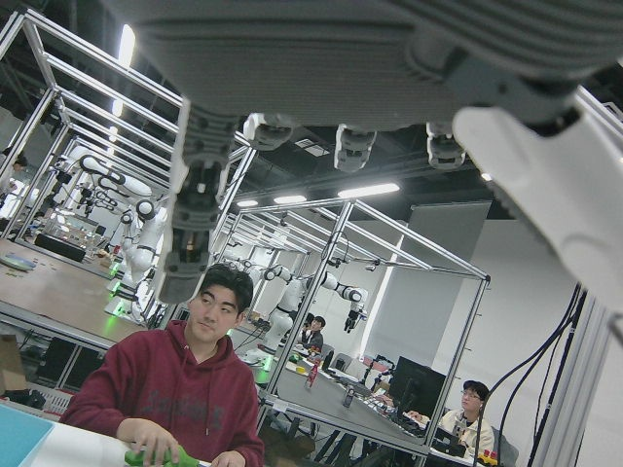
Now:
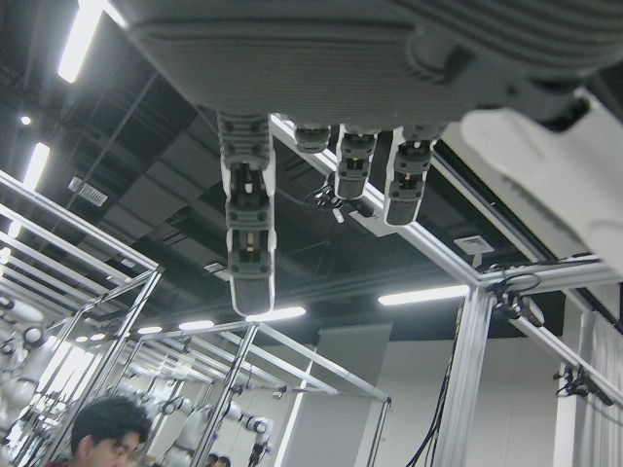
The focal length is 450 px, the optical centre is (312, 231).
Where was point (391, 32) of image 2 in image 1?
on the gripper
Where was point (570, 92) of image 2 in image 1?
on the gripper
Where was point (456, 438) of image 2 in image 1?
[597, 335]
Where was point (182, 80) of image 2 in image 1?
on the gripper
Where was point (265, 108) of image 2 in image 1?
on the gripper
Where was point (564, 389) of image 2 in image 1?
out of view
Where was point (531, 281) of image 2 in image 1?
out of view
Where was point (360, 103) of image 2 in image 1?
on the gripper
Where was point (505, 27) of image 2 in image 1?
on the gripper
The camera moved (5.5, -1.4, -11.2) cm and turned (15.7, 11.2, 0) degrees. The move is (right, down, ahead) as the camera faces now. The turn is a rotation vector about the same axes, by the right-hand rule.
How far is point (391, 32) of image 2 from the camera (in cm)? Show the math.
Match in image 1: it moves with the camera, so can't triangulate
Estimated depth ≈ 7.9 cm
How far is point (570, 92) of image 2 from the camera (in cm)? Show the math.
Match in image 1: it moves with the camera, so can't triangulate
Estimated depth ≈ 7.9 cm
